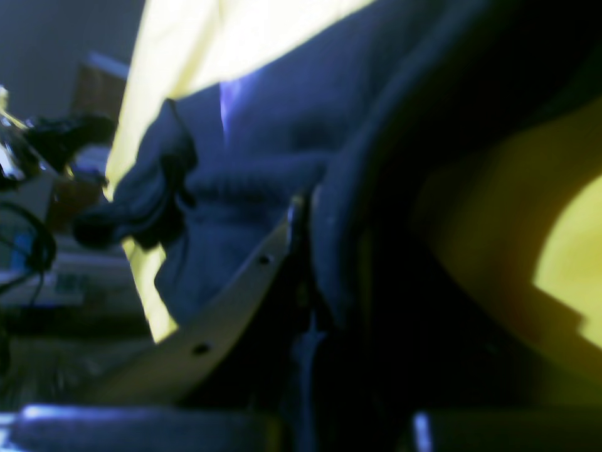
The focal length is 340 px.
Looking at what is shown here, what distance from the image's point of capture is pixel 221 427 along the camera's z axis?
0.036 meters

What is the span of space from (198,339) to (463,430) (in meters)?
0.045

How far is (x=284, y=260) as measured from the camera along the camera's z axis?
8.7cm

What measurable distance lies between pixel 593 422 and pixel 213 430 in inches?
1.51

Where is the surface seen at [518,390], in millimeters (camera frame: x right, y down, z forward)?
(30, 23, 44)

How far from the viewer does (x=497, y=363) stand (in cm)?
5.0

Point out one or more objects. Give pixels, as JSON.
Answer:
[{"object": "dark T-shirt", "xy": [288, 125]}]

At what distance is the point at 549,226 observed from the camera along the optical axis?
82mm

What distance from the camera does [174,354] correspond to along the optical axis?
0.192ft

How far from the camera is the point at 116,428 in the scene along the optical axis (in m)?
0.037

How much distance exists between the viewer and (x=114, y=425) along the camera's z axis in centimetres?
3.7

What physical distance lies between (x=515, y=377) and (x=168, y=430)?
0.046m

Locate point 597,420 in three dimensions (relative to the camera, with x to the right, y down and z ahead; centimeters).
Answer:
(3.0, 2.0, 3.1)

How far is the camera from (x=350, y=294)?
0.282ft
